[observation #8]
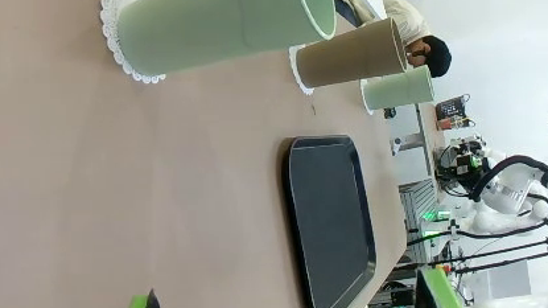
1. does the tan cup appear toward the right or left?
right
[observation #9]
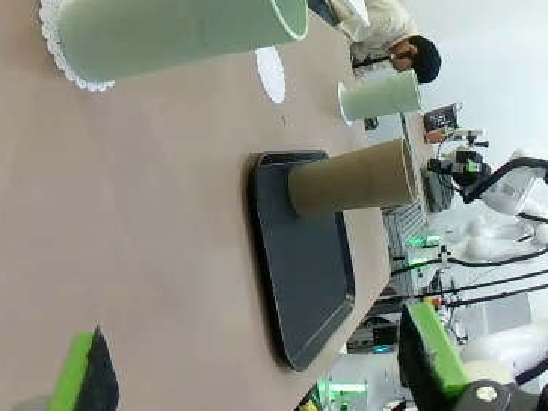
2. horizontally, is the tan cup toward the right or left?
right
